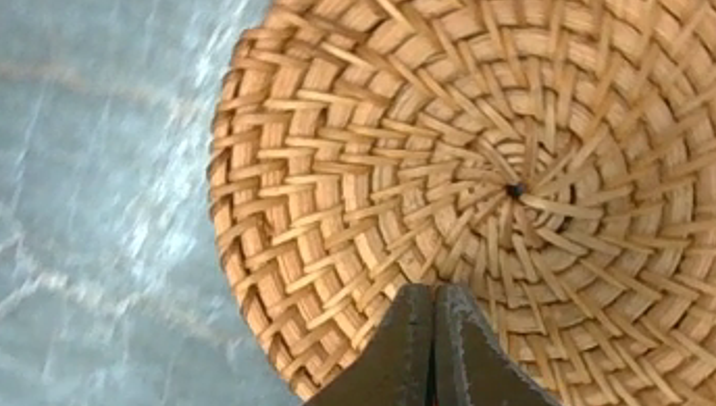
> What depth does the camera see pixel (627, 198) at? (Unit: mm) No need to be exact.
144mm.
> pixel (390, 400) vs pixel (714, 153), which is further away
Pixel (714, 153).
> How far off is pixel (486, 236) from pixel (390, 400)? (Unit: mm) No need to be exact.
61mm.
